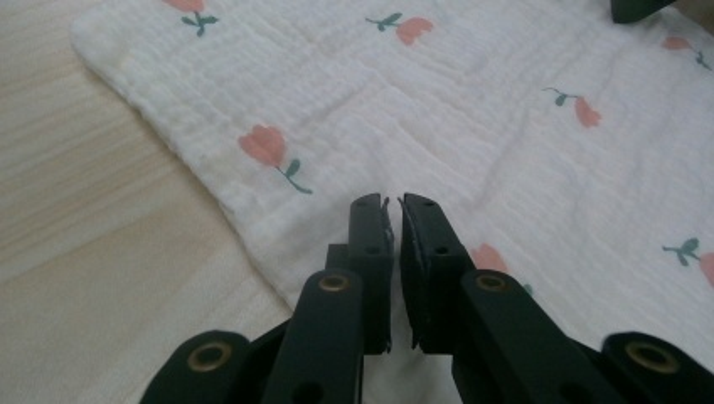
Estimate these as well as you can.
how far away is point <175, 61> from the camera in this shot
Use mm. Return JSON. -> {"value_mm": 135}
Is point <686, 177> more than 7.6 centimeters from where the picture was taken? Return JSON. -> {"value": true}
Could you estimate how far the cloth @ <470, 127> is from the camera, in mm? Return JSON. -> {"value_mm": 148}
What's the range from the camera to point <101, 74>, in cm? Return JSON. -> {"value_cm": 12.6}
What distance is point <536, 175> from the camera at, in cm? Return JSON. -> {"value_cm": 14.2}
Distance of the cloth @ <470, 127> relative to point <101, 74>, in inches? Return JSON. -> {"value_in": 5.4}
